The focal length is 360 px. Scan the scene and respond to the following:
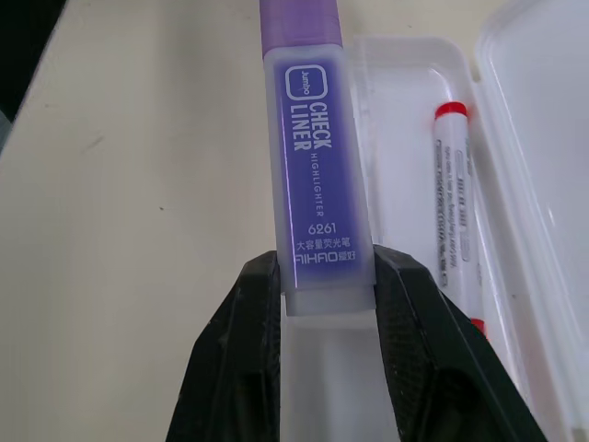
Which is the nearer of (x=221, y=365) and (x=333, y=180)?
(x=221, y=365)

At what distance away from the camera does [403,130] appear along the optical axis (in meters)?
0.19

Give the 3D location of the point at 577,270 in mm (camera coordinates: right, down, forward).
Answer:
(109, 19, 134)

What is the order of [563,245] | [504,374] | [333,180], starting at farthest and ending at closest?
1. [563,245]
2. [333,180]
3. [504,374]

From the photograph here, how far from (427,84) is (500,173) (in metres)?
0.07

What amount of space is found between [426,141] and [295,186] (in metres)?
0.12

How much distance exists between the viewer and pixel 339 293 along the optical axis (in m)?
0.09

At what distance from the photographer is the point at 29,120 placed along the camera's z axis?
0.630 ft

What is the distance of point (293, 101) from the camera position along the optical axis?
101mm

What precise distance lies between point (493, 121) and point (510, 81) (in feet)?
0.07

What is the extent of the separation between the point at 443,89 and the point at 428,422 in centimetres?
18.5

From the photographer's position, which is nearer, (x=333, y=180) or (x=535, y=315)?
(x=333, y=180)

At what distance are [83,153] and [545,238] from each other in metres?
0.22

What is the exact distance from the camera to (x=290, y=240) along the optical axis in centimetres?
9.3

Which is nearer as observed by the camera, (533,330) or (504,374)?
(504,374)

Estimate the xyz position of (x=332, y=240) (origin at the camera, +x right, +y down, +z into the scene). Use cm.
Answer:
(1.1, 0.5, 9.2)

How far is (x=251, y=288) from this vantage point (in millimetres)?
76

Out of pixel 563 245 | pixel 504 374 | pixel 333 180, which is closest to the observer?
pixel 504 374

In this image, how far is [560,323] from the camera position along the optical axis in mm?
136

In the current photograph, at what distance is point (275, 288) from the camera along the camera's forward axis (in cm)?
8.2

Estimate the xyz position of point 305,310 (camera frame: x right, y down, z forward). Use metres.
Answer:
(0.004, 0.023, 0.093)

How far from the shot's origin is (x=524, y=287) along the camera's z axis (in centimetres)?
15.0

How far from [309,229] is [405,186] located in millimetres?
99
